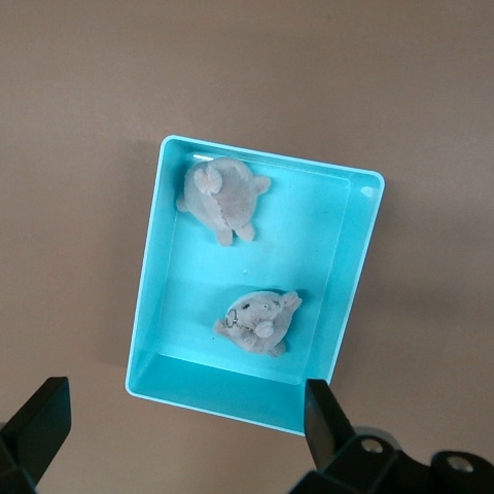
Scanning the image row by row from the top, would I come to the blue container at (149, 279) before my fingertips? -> yes
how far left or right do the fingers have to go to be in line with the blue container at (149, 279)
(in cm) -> left 7
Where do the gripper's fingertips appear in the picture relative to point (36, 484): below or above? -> above
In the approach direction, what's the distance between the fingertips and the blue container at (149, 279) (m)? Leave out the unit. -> 0.33
